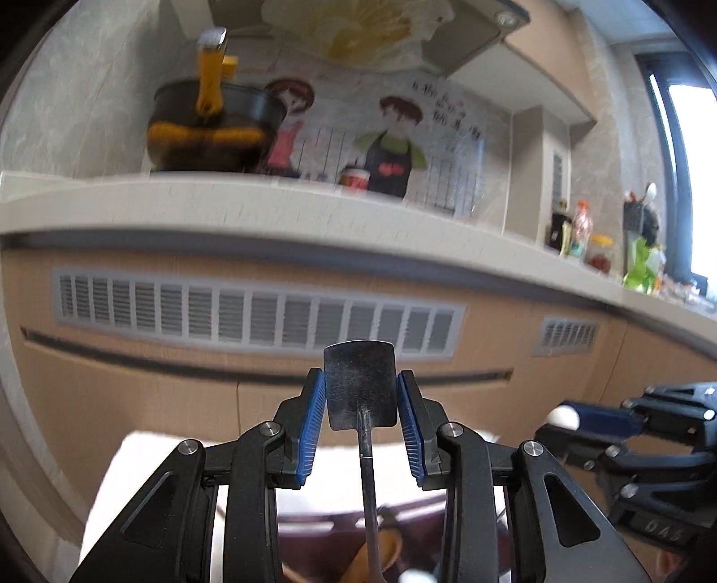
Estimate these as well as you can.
Q: Determine whether the bin seen at 323,533 or the flat metal spatula seen at 360,385 is closer to the camera.
A: Weighing the bin seen at 323,533 against the flat metal spatula seen at 360,385 for camera distance, the nearer is the flat metal spatula.
Q: Compare pixel 502,275 with pixel 306,446: which one is closer to the camera?
A: In the depth comparison of pixel 502,275 and pixel 306,446, the closer one is pixel 306,446.
Q: Which sits closer to the camera, pixel 578,397 or pixel 359,379, in this frame?
A: Of pixel 578,397 and pixel 359,379, nearest the camera position is pixel 359,379.
Q: Find the distance between the flat metal spatula seen at 360,385 and the bin seen at 323,533. Answer in mm.
A: Between the flat metal spatula seen at 360,385 and the bin seen at 323,533, the distance is 125 millimetres.
Q: What distance is pixel 420,424 from the camera at in mm?
A: Pixel 420,424 has a depth from the camera of 82 millimetres.
Q: I want the one farther from the camera, pixel 479,315 or pixel 178,319.
A: Of pixel 479,315 and pixel 178,319, the one sitting further away is pixel 479,315.
Q: If you stretched a string from pixel 306,446 straight to pixel 420,424, how long would it be in mm?
A: The 3D distance between pixel 306,446 and pixel 420,424 comes to 37 millimetres.
